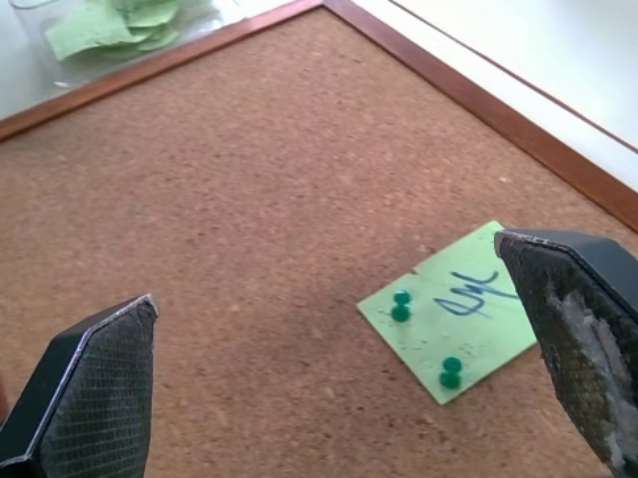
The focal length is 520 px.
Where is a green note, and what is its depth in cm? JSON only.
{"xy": [469, 317], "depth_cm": 20.7}
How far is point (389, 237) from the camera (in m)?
0.233
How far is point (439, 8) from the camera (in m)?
0.371
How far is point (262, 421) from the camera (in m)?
0.187
